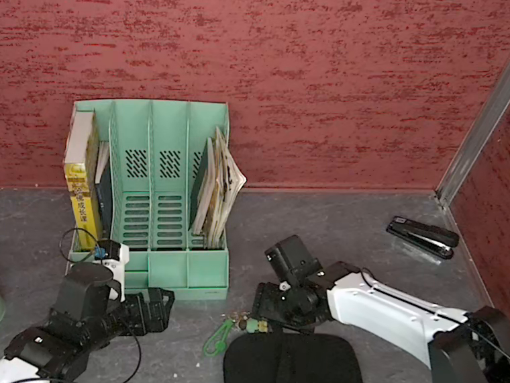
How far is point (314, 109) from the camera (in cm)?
108.0
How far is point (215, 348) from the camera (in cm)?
95.8
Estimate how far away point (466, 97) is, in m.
1.06
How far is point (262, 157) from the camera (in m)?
1.20
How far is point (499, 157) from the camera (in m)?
1.07
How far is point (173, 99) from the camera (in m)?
1.05
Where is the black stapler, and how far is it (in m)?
(443, 242), 1.091 m
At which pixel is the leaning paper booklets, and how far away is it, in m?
(224, 181), 0.949 m
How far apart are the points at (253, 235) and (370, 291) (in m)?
0.53
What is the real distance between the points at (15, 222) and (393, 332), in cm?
90.6
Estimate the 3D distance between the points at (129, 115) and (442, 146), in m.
0.75
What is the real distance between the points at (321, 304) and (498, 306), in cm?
63.1
